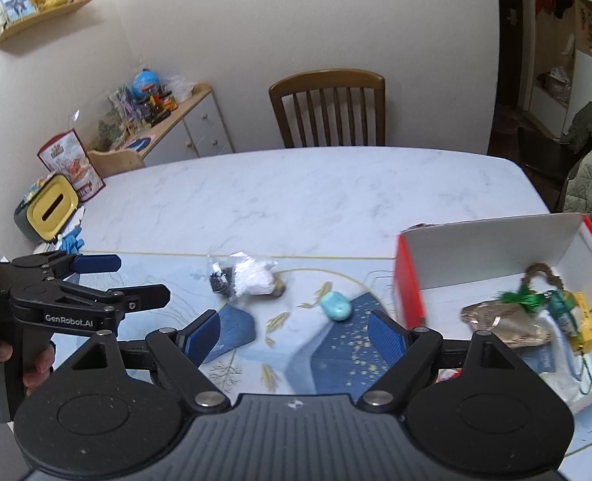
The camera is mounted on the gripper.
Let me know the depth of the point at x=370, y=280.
Roughly 14.2 in.
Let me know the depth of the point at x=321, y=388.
Roughly 11.0 in.
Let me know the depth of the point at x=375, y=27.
Roughly 33.5 in.
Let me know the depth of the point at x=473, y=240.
Roughly 10.6 in.
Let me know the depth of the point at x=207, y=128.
Roughly 44.4 in.
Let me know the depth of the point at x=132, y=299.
Roughly 7.0 in.
